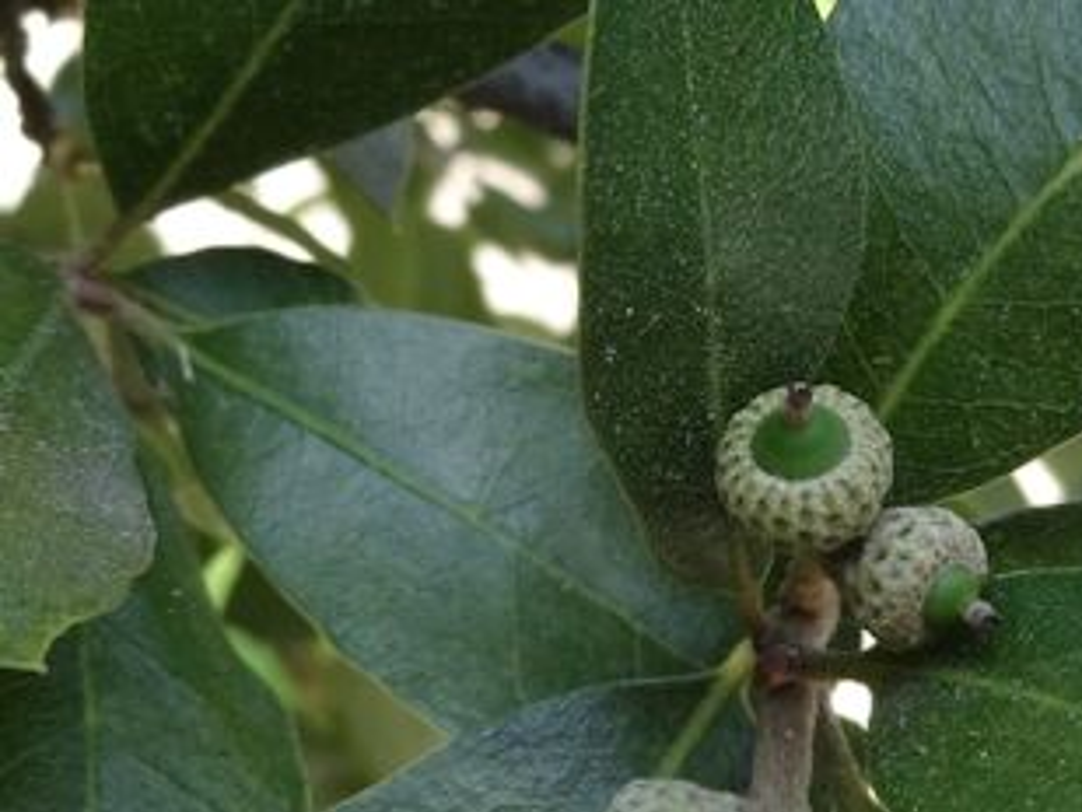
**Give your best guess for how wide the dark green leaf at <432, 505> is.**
0.027 m.

